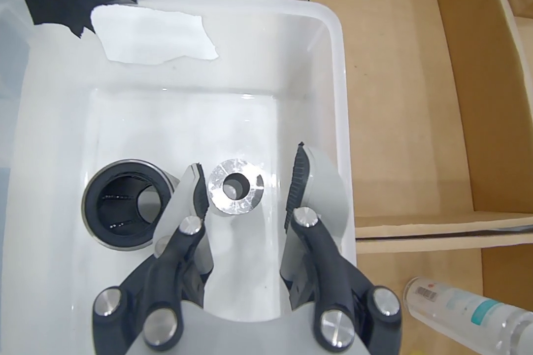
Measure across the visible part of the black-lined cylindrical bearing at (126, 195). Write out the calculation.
Physical size ≈ 5.1 cm
Opposite edges: (104, 245), (143, 160)
Apparent size = √((143 - 104)² + (245 - 160)²) = 94 px
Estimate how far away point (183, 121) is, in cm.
21.4
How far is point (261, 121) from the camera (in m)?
0.224
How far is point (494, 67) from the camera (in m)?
0.223
